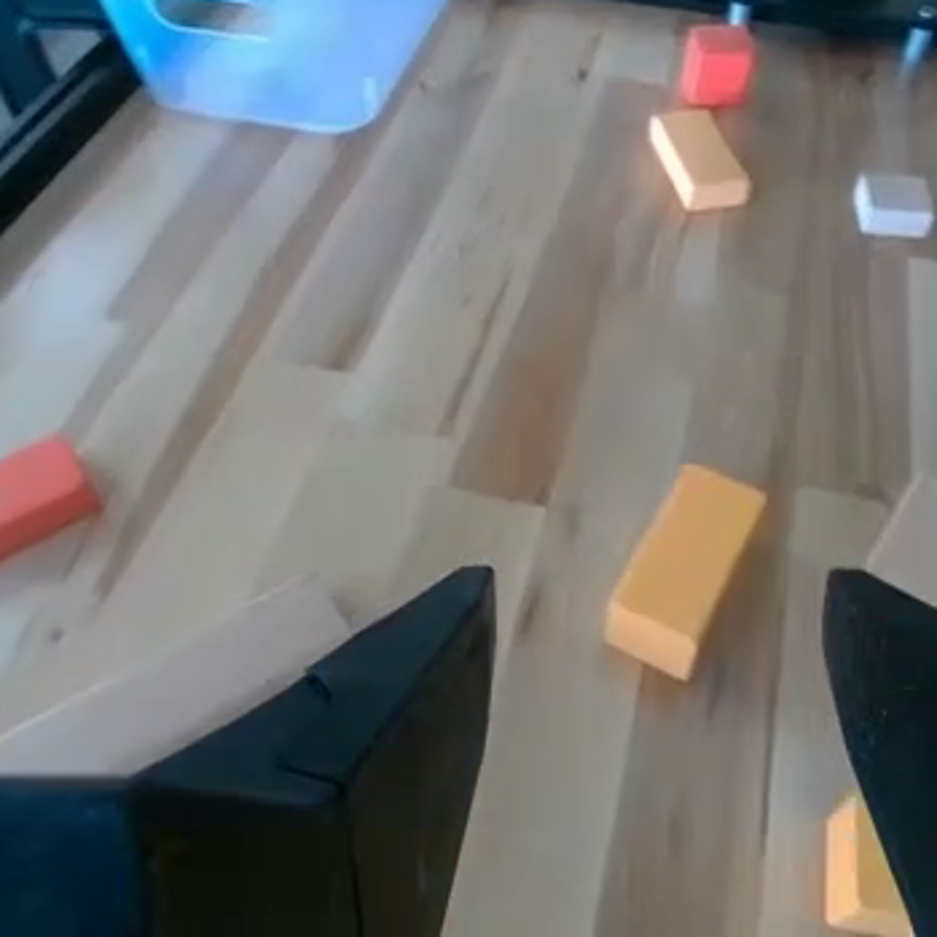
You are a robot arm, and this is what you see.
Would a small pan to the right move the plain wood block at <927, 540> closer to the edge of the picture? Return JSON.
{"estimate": "no"}
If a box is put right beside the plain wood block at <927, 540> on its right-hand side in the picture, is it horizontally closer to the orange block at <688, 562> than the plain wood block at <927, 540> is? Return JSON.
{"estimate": "no"}
